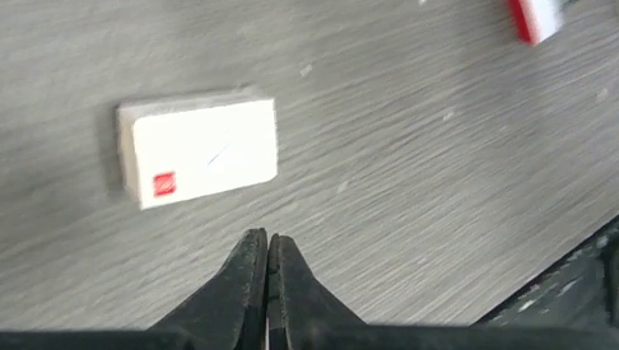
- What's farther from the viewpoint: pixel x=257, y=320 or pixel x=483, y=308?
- pixel x=483, y=308
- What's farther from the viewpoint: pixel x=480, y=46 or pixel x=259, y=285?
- pixel x=480, y=46
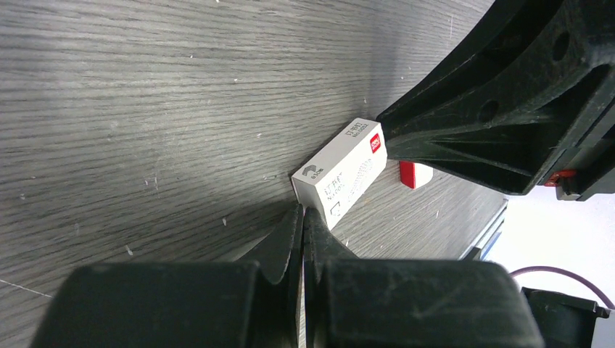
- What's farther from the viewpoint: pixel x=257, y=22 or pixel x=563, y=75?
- pixel x=257, y=22
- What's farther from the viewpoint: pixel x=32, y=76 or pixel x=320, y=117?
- pixel x=320, y=117
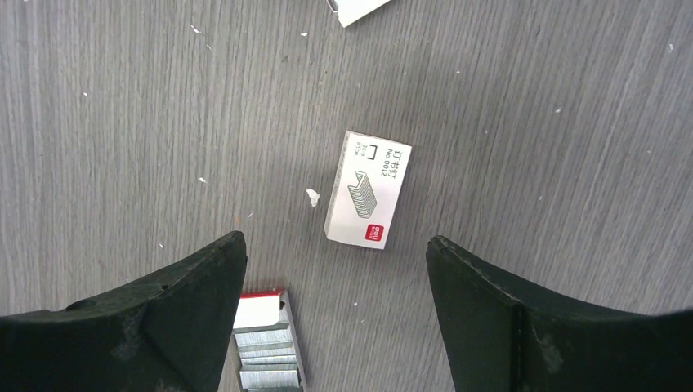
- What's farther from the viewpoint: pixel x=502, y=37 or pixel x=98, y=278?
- pixel x=98, y=278
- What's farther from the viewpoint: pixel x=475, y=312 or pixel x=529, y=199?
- pixel x=529, y=199
